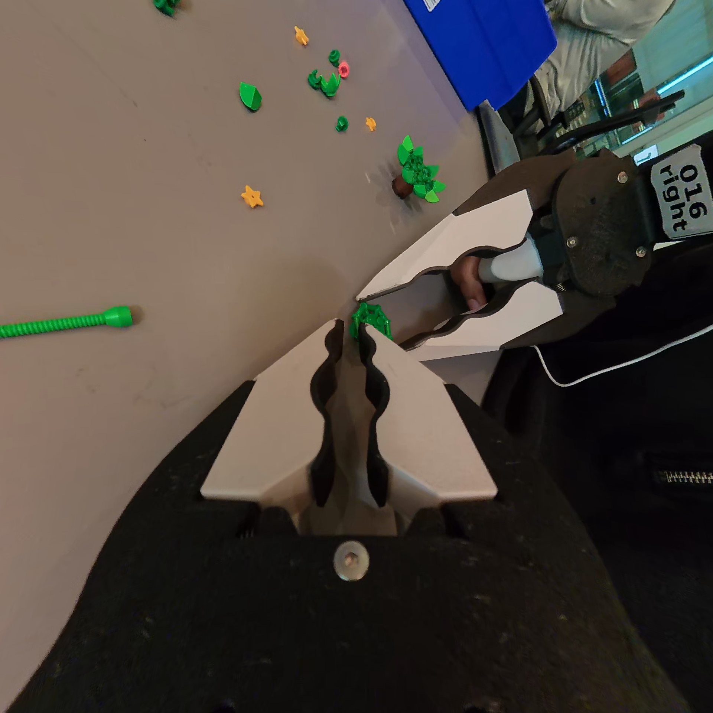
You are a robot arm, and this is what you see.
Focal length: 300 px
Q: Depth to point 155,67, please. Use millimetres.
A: Approx. 125 mm.
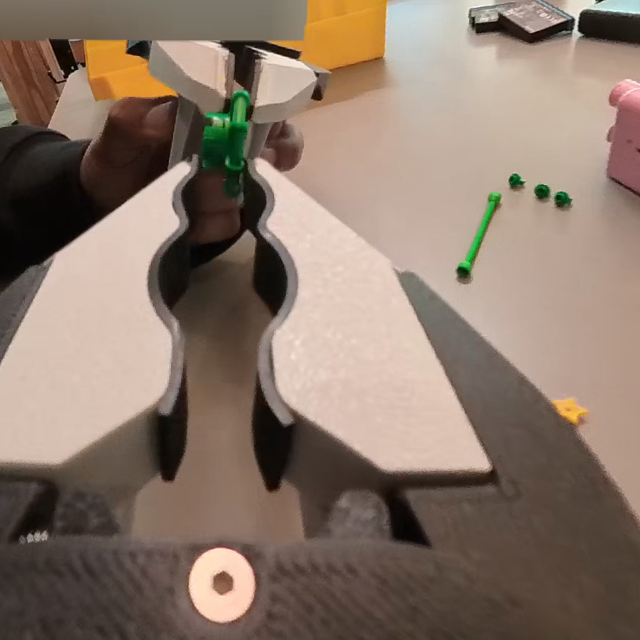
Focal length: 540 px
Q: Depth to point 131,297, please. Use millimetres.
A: Approx. 85 mm.
